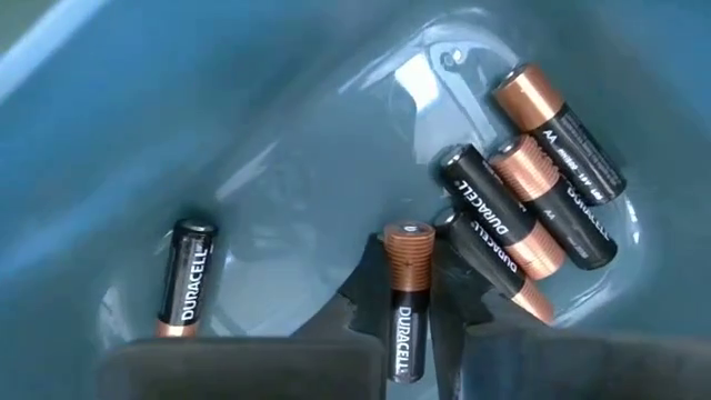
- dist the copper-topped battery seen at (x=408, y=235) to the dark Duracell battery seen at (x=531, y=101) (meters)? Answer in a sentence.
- The vector from the copper-topped battery seen at (x=408, y=235) to the dark Duracell battery seen at (x=531, y=101) has a length of 0.052 meters.
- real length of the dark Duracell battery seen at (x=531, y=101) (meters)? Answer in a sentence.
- The maximum extent of the dark Duracell battery seen at (x=531, y=101) is roughly 0.049 meters.
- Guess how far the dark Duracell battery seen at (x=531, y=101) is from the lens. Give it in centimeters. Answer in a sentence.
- In this image, the depth of the dark Duracell battery seen at (x=531, y=101) is roughly 10.1 centimeters.
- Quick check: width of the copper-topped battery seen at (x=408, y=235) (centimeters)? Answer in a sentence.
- The width of the copper-topped battery seen at (x=408, y=235) is 1.1 centimeters.
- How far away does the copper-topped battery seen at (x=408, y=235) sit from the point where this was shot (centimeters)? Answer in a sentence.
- The copper-topped battery seen at (x=408, y=235) lies at roughly 9.6 centimeters from the camera.
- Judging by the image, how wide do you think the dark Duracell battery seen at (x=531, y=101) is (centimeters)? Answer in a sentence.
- The dark Duracell battery seen at (x=531, y=101) measures 1.3 centimeters across.
